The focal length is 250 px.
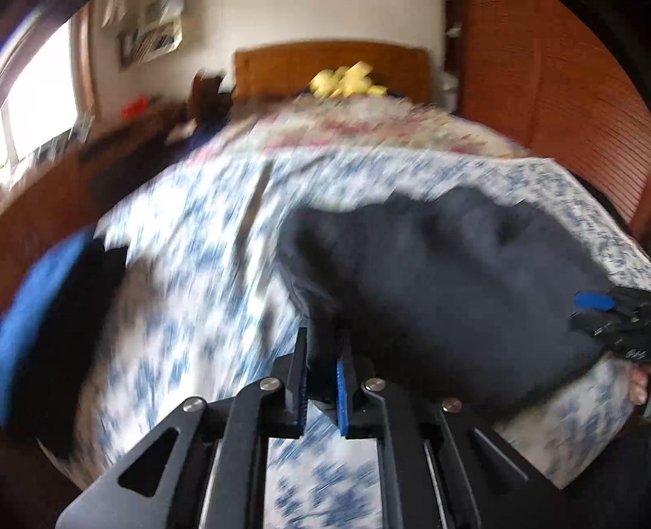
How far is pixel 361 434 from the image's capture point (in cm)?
6.3

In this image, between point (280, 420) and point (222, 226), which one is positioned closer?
point (280, 420)

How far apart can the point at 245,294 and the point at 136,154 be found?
1360 millimetres

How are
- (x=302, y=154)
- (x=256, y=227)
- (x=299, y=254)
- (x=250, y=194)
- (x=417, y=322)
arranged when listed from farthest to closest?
(x=302, y=154), (x=250, y=194), (x=256, y=227), (x=299, y=254), (x=417, y=322)

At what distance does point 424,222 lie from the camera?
0.922ft

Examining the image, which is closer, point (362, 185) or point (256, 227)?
point (256, 227)

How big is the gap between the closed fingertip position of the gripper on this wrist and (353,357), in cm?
3.8

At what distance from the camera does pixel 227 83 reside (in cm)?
137.4

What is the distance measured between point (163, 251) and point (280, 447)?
1.098 feet

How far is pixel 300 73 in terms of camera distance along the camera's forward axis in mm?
1341

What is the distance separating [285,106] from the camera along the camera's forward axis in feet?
3.979

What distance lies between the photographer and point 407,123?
38.00 inches

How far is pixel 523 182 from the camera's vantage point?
19.06 inches

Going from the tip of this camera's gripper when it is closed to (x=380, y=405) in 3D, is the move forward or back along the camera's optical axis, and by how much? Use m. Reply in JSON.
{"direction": "back", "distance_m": 0.062}

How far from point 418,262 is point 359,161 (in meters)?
0.409

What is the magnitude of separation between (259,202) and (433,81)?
6.557ft

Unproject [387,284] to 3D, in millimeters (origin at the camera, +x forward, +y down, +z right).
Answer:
(221, 13, 58)

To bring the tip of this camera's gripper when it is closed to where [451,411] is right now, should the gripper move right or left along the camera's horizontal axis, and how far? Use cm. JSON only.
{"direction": "right", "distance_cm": 3.9}

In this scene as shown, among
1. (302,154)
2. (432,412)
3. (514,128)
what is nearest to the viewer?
(432,412)

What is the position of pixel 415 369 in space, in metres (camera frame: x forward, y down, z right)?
(0.163, 0.072, 0.067)

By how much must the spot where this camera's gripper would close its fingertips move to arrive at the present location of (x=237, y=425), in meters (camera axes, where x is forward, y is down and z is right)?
(-0.075, 0.008, -0.023)

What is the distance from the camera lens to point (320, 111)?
3.897 ft

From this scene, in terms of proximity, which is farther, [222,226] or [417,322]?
[222,226]

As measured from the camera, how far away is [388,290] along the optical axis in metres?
0.216

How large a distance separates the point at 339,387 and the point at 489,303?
183mm

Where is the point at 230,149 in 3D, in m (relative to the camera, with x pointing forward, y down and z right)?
(0.732, -0.406, -0.315)

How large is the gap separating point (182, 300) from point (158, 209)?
314 millimetres
